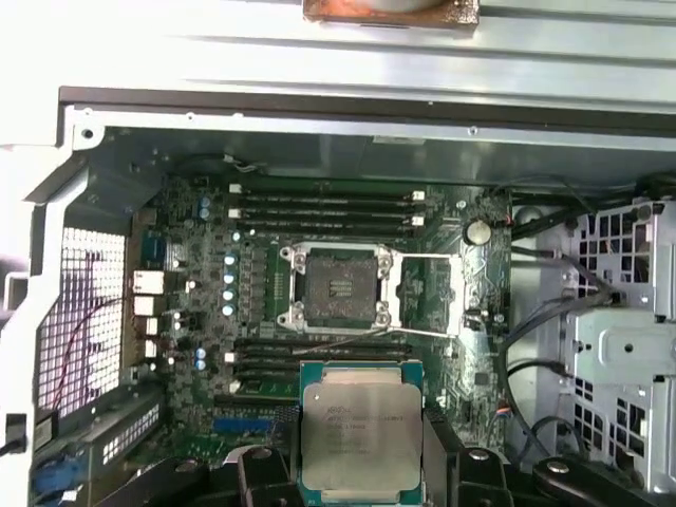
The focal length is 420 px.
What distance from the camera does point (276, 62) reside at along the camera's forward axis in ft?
1.234

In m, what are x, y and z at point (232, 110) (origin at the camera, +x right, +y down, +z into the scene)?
(-0.050, -0.072, 0.203)

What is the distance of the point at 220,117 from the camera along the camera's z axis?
20.3 centimetres

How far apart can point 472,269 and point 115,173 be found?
0.274 meters

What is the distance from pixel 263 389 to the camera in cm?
34.5

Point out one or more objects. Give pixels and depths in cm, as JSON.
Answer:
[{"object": "cpu", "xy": [358, 433], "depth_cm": 15.0}]

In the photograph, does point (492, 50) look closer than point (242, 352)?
No

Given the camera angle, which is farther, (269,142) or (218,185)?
(218,185)

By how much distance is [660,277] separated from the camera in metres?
0.274

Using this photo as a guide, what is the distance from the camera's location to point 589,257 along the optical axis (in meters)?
0.347

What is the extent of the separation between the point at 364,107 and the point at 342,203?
15.1 cm

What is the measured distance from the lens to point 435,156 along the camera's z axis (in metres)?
0.268

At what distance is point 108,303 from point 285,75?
0.795ft

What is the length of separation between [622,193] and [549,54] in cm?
14.7

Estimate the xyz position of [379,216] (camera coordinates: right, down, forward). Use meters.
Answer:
(0.036, -0.035, 0.350)

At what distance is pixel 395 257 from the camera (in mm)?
341

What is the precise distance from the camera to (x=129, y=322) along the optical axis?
1.048ft
